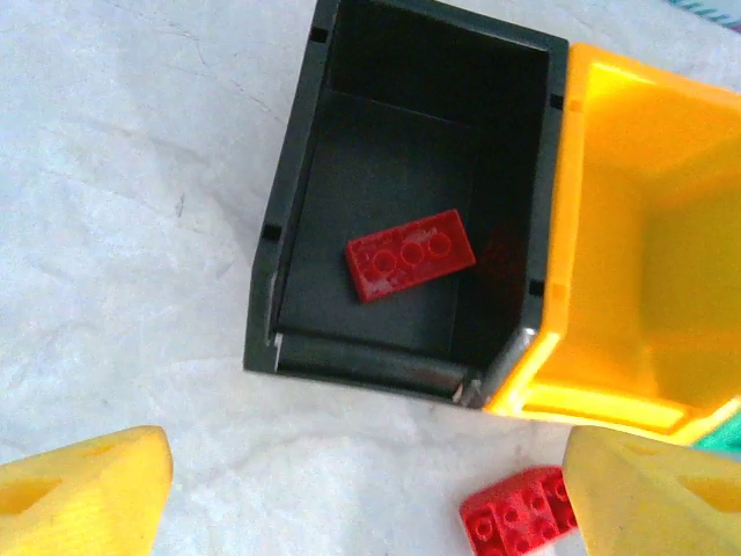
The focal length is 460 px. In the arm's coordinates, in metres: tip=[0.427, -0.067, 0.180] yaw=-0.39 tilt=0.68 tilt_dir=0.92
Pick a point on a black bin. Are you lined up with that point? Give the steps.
Black bin: pixel (284, 197)
Going straight down, the gripper lands at: (304, 403)
Offset right in the picture ~ -0.016 m
Offset up in the picture ~ 0.084 m
Picture right, in the arm's axes = (cos(yaw), sin(yaw)) = (cos(-0.39), sin(-0.39)) = (0.925, -0.380)
Picture up, in the arm's axes = (-sin(yaw), cos(yaw)) = (0.380, 0.925)
Move = offset right * picture right + offset up * picture up = -0.016 * (0.925, -0.380) + 0.084 * (0.380, 0.925) = (0.017, 0.084) m
Target = tip + move = (0.427, -0.067) + (0.017, 0.084) = (0.444, 0.017) m
Length of the move = sqrt(0.017**2 + 0.084**2) = 0.086 m
Lined up (within 0.02 m)? 0.086 >= 0.02, so no
